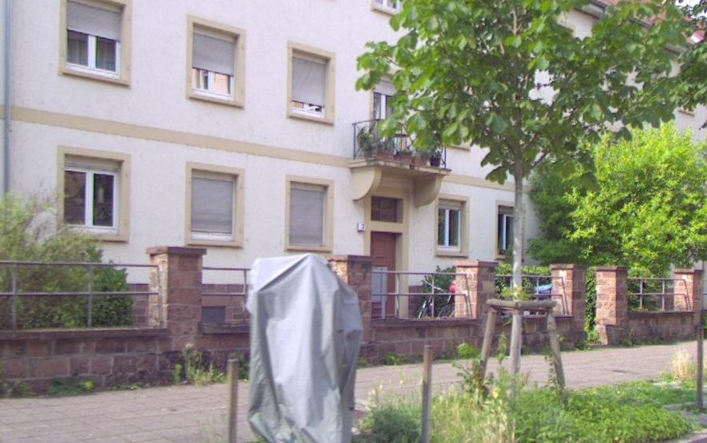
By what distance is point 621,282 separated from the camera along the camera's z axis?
16571mm

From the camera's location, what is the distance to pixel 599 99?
680 centimetres

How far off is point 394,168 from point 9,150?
9490mm

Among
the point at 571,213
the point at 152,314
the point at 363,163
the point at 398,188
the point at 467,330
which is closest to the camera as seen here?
the point at 152,314

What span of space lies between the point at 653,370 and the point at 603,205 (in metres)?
10.4

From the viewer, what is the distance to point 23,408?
7292 millimetres

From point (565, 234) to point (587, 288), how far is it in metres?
8.02

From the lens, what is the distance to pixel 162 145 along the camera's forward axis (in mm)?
16110

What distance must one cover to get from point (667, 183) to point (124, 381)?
63.0 ft

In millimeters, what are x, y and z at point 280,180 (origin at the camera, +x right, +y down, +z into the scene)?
(-1685, -893, 18211)

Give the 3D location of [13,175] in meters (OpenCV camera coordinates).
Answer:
(-6.10, -0.81, 13.98)

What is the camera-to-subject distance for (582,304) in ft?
50.8

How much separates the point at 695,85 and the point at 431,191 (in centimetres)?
890

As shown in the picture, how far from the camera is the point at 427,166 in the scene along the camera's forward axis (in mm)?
20246

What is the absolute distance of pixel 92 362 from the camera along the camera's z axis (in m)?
8.55

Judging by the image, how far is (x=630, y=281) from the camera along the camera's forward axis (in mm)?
17846

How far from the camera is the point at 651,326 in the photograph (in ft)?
56.5

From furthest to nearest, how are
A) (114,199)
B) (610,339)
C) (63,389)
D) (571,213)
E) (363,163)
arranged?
(571,213), (363,163), (610,339), (114,199), (63,389)

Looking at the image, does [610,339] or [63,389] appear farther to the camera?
[610,339]

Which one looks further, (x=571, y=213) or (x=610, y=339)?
(x=571, y=213)

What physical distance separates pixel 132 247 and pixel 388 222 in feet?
24.0

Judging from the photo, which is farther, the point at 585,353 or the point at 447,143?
the point at 585,353

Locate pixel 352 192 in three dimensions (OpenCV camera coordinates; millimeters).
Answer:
(-35, -676, 19722)
